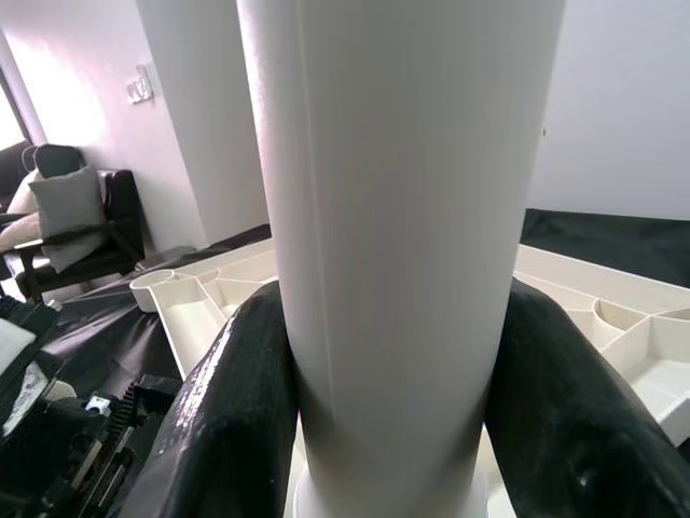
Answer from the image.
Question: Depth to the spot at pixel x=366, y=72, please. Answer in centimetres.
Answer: I'd estimate 5.0 centimetres.

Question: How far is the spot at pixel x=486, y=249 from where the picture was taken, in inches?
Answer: Looks like 2.3 inches.

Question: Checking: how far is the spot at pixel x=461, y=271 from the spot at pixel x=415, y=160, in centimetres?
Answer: The distance is about 1.6 centimetres.

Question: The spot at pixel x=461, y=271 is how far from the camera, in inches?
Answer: Maybe 2.2 inches.

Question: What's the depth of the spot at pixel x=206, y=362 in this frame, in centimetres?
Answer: 6.4 centimetres or so.

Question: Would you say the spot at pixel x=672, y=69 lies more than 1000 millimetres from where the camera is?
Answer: No.

